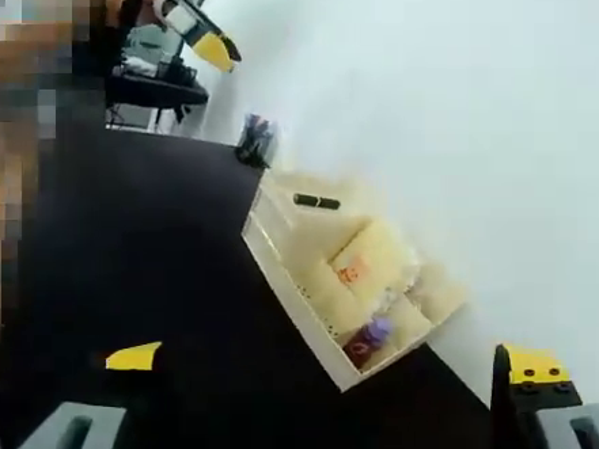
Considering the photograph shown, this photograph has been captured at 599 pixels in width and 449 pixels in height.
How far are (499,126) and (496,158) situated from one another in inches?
2.24

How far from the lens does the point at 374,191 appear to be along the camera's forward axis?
59.9 cm

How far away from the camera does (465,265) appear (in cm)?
44.6

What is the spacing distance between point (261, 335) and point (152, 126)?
241.2cm

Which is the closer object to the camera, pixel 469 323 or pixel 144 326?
pixel 144 326

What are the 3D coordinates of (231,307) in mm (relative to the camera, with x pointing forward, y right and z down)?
(405, -102, 121)

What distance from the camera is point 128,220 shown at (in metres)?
0.442

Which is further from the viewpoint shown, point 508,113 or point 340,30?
point 340,30

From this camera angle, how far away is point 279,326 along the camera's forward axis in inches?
16.25

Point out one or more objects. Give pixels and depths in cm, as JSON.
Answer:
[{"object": "organiser", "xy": [345, 280], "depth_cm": 47.4}, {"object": "purple-capped bottle", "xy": [371, 337], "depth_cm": 34.3}, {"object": "black tube", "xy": [322, 204], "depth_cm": 50.5}]

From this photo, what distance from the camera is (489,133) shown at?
1.313 ft

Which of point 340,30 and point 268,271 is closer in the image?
point 268,271

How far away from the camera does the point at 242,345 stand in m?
0.359

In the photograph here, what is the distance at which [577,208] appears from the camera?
0.285 m

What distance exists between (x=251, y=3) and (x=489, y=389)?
1686 millimetres

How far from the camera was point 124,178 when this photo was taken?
52.4 cm

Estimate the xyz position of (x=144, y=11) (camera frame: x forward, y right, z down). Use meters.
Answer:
(0.218, -0.181, -0.230)

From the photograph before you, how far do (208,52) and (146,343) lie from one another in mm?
341
